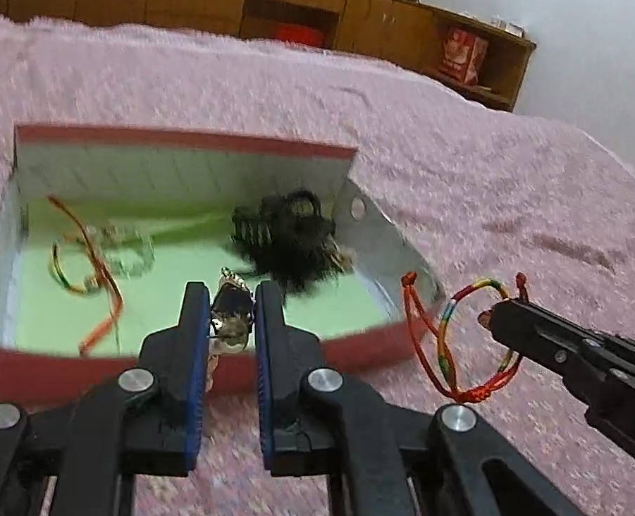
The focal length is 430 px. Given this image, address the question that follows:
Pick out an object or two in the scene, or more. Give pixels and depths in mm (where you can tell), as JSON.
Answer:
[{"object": "red box", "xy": [110, 373]}, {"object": "clear bracelet", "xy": [131, 253]}, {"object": "black hair clip", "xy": [290, 246], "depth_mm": 317}, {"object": "red-and-yellow cord bracelet", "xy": [85, 267]}]

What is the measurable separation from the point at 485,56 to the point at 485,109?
66.15 inches

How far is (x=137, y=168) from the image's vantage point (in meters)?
0.291

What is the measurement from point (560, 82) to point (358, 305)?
6.978ft

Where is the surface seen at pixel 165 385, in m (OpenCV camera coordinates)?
(-0.029, 0.026, 0.079)

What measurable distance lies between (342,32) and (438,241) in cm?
220.7

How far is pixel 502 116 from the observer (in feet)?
2.518

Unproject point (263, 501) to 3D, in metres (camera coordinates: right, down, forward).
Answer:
(-0.020, 0.123, 0.192)

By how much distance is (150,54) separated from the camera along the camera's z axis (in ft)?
2.783

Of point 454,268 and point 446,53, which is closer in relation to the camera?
point 454,268

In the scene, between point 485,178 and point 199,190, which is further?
point 485,178

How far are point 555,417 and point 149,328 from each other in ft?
0.972

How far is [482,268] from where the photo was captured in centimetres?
40.5

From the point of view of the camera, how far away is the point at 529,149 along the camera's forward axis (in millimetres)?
666

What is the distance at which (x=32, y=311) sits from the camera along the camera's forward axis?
0.223 metres

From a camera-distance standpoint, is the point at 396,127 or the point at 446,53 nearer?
the point at 396,127

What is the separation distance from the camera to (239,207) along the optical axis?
33.4 centimetres

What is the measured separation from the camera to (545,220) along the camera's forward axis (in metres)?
0.546
